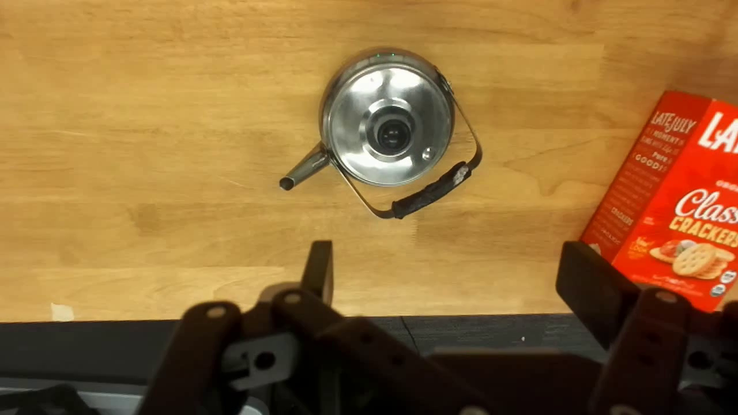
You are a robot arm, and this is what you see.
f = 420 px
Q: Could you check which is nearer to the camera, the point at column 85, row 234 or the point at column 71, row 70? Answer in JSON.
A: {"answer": "point at column 71, row 70"}
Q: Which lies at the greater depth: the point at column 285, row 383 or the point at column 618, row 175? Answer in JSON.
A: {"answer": "point at column 618, row 175"}
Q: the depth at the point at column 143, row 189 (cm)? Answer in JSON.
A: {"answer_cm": 42.7}
